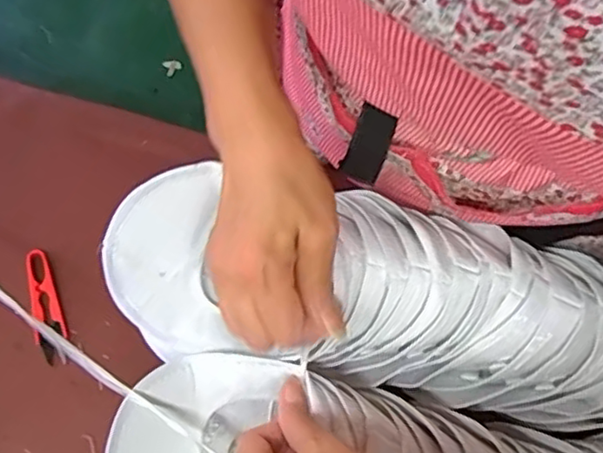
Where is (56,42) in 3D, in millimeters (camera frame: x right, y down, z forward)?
(-593, -447, 1519)

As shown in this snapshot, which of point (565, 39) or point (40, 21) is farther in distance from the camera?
point (40, 21)

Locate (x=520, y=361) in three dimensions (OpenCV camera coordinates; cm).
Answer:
(15.3, 9.6, 48.5)

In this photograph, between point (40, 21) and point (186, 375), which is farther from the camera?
point (40, 21)

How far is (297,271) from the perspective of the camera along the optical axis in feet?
1.21

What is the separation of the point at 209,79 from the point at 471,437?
0.30 m

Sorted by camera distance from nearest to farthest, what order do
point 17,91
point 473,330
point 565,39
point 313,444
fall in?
point 565,39, point 313,444, point 473,330, point 17,91

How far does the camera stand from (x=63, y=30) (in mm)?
1539

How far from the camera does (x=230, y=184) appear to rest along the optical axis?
380 millimetres

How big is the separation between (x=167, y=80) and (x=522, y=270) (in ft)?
3.85

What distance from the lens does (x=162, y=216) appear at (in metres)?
0.43

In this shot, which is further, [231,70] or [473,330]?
[473,330]

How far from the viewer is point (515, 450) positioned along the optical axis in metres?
0.47

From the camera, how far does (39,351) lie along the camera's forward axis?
0.53 meters

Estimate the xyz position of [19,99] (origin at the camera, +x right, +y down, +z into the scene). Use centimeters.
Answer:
(-27.2, -12.3, 60.2)

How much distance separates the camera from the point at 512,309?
0.48 meters

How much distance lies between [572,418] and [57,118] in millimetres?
507

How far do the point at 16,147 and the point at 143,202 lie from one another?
230 millimetres

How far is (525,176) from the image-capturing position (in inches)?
16.62

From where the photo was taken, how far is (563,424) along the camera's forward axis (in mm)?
514

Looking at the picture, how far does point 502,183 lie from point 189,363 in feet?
0.77

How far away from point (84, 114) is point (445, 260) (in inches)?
14.42

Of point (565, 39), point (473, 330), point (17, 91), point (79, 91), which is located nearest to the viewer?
point (565, 39)
